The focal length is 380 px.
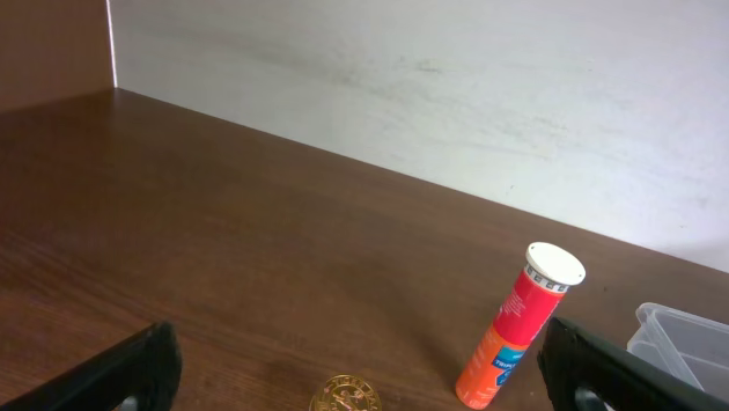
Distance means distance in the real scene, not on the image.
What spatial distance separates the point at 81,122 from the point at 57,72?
10.8cm

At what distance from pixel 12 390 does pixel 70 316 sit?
0.06 m

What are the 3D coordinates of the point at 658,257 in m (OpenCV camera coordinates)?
(0.459, 0.081, 0.578)

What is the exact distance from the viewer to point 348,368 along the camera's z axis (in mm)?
285

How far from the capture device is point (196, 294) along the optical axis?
1.031ft

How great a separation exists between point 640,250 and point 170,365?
0.69 meters

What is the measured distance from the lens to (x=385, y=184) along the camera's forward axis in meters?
0.58

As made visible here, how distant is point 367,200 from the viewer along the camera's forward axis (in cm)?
52.2

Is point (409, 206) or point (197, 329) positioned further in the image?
point (409, 206)

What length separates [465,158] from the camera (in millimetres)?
597

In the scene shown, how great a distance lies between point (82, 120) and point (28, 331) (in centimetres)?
39.4

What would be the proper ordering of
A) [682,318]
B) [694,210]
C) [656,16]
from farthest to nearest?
[694,210]
[656,16]
[682,318]

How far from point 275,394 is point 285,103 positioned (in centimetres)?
47.5

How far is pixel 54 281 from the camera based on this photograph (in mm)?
294

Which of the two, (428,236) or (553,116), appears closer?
(428,236)

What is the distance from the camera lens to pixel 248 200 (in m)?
0.46

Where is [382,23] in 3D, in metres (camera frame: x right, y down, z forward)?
(0.026, -0.261, 0.538)

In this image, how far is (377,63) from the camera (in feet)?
1.84

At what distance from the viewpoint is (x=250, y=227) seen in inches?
16.17

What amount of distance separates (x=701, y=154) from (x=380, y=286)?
0.51 meters

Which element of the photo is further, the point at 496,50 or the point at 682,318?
the point at 496,50

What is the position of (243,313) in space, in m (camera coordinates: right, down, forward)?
(-0.100, 0.089, 0.309)

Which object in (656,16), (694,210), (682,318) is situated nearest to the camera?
(682,318)
